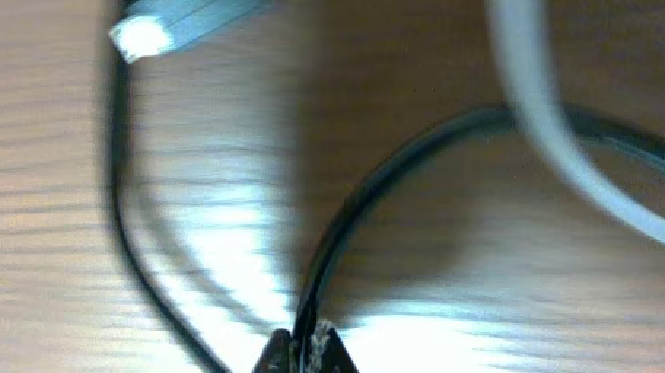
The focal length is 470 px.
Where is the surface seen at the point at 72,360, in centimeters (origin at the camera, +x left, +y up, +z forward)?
(6.8, -4.5, 11.6)

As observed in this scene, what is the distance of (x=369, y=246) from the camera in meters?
0.10

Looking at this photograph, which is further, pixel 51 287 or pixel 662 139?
pixel 51 287

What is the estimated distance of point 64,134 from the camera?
0.317ft

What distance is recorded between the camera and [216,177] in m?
0.10

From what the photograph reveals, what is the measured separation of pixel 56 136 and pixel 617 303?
0.12m

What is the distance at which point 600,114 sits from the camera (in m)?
0.08

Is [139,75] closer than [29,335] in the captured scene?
Yes

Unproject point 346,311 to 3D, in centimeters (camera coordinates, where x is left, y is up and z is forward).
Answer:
(-0.3, -2.7, 10.0)

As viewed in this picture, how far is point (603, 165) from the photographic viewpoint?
0.279 ft

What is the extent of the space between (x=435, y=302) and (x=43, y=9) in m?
0.10

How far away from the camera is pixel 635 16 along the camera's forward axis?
3.07 inches

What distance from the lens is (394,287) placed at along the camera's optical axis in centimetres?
9.7

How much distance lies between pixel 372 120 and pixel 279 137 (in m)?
0.02

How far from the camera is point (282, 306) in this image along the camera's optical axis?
0.335ft

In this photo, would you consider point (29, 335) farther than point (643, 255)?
Yes

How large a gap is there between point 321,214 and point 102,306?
0.196ft

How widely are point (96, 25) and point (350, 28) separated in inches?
1.92

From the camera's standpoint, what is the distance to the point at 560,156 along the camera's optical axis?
85 millimetres

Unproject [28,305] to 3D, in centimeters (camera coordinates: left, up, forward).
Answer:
(7.7, -3.0, 11.2)

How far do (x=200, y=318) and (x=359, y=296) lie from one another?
0.04m
